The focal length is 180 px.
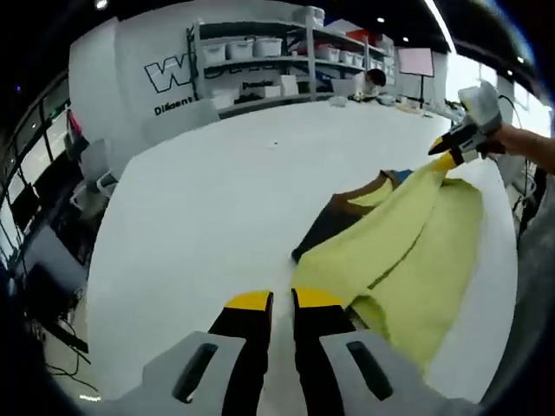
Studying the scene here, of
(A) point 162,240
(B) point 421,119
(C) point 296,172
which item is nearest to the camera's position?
(A) point 162,240

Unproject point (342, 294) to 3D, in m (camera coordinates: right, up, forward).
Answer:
(0.044, -0.062, 0.116)

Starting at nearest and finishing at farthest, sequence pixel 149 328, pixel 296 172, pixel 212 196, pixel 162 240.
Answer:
1. pixel 149 328
2. pixel 162 240
3. pixel 212 196
4. pixel 296 172

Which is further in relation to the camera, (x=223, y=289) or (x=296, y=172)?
(x=296, y=172)

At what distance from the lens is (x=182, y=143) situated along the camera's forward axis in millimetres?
424

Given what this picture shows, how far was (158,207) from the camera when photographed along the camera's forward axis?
23.3 centimetres

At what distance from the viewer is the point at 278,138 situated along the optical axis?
38.1 centimetres

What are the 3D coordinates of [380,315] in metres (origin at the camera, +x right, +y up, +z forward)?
(0.072, -0.079, 0.103)

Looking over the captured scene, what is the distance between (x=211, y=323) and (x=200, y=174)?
23.9cm

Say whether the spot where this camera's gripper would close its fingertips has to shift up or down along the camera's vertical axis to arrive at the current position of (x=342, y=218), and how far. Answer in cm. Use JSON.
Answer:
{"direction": "up", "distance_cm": 3.9}

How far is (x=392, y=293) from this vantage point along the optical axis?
12.3 centimetres

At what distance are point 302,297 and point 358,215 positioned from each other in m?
0.131

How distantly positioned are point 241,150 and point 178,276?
0.874ft

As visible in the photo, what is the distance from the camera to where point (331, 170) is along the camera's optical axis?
10.84 inches

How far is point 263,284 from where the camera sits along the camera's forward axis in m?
0.150

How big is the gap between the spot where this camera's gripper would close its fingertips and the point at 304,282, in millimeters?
21

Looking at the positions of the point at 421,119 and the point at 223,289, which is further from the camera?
the point at 421,119

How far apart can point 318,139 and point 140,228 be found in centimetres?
36.7

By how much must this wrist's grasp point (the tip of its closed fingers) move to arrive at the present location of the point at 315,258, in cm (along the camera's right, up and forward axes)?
(2.8, 1.2, 1.1)

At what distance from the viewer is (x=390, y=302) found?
0.382 ft

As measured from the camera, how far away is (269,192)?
0.242 meters

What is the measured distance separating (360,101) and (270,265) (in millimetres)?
969

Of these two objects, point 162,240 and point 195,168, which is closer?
point 162,240

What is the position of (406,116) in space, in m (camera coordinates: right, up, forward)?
(0.591, 0.432, 0.642)

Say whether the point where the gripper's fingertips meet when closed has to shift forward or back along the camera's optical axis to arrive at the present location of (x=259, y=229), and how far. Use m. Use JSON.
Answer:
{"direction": "forward", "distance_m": 0.072}

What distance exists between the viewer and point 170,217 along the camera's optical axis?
21.6 centimetres

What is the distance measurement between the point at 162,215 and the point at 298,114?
1.601 ft
